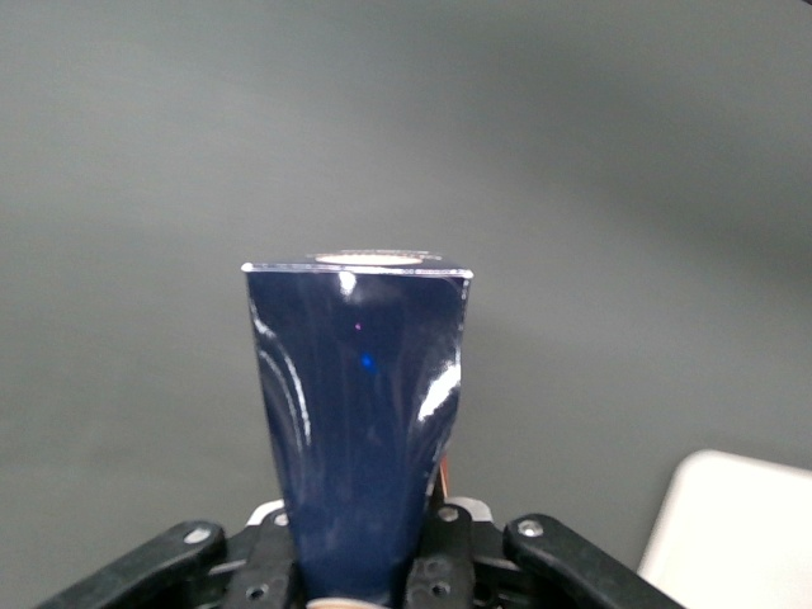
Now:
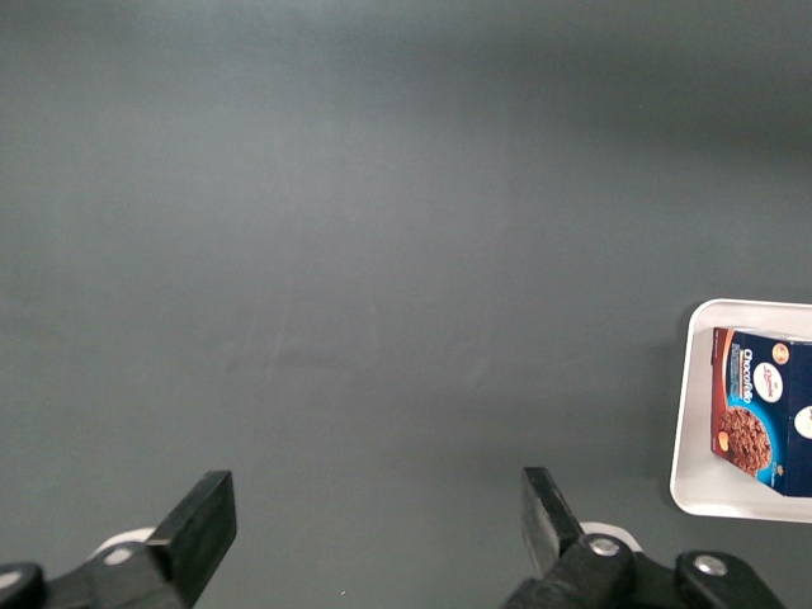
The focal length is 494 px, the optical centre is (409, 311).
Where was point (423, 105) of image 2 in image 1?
[427, 120]
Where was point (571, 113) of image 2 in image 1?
[631, 191]
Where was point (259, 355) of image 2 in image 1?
[75, 457]
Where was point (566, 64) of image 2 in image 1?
[643, 118]
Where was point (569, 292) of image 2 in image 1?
[563, 434]
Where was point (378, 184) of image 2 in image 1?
[330, 226]
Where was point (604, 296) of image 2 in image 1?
[605, 446]
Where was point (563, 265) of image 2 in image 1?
[566, 398]
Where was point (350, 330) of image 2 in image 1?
[240, 440]
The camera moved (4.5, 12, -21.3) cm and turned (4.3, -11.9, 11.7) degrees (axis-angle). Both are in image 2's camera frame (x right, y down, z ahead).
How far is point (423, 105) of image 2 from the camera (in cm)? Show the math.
Match in image 1: (427, 120)
Lens distortion: small
With the camera's turn undone = (427, 120) rotated by (-4.3, 11.9, -11.7) degrees = (494, 148)
Shift in x = 494 - 423 = 71 px
Pixels from centre = 494 - 409 = 85 px
Depth = (focal length * move right - pixels from centre * move ahead) / shift = (494 * 4.5 - 85 * (-21.3)) / 71 = (2223 - (-1810.5)) / 71 = 4033.5 / 71 = 56.8 cm
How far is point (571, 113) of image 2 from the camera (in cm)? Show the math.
Match in image 1: (631, 191)
Lens distortion: small
With the camera's turn undone = (631, 191) rotated by (-4.3, 11.9, -11.7) degrees = (732, 160)
Shift in x = 732 - 571 = 161 px
Pixels from centre = 732 - 409 = 323 px
Depth = (focal length * move right - pixels from centre * move ahead) / shift = (494 * 4.5 - 323 * (-21.3)) / 161 = (2223 - (-6879.9)) / 161 = 9102.9 / 161 = 56.5 cm
